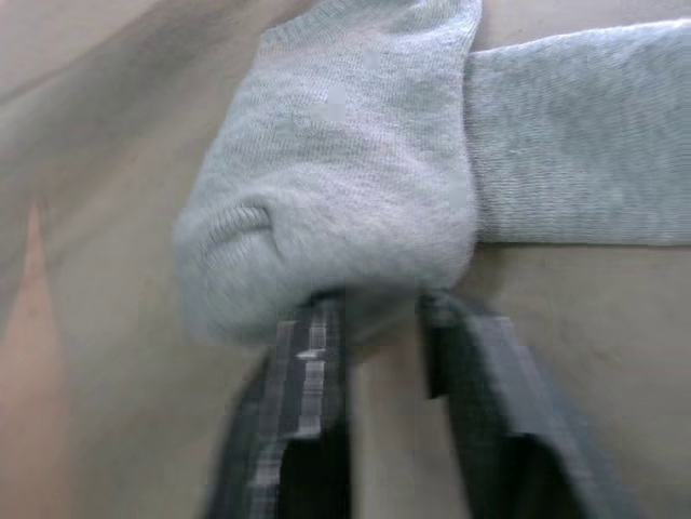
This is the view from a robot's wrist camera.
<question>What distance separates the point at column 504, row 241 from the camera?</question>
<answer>11.3 centimeters</answer>
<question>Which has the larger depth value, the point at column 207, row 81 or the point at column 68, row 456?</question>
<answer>the point at column 207, row 81</answer>
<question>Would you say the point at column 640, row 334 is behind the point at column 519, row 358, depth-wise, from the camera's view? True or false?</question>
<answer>true</answer>
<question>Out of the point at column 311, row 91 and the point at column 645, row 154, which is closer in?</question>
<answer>the point at column 645, row 154</answer>
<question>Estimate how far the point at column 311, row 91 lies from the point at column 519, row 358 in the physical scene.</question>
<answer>10.6 centimeters</answer>
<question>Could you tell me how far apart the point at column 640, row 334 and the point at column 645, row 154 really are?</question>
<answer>4.9 centimeters</answer>
